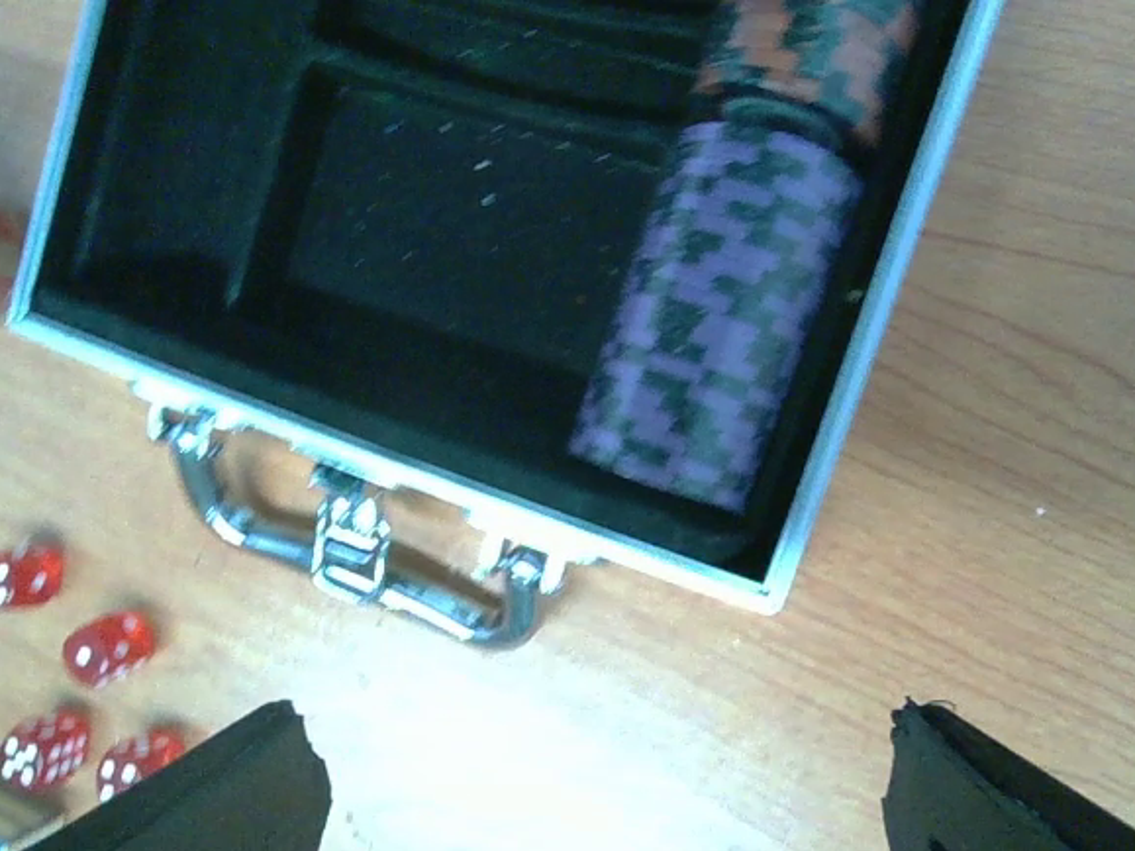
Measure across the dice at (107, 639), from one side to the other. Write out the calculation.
True size ≈ 1.7 cm
Edge pixels: (95, 618), (125, 671)
Apparent size = √((125 - 95)² + (671 - 618)²) = 61 px
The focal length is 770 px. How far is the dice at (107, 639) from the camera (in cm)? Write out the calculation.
Depth = focal length · true size / apparent size = 770 · 1.7 / 61 = 21.5 cm
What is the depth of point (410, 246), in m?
0.199
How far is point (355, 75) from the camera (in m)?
0.192
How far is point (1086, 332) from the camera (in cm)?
16.8
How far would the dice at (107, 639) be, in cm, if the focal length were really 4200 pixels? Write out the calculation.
Depth = focal length · true size / apparent size = 4200 · 1.7 / 61 = 117.0 cm
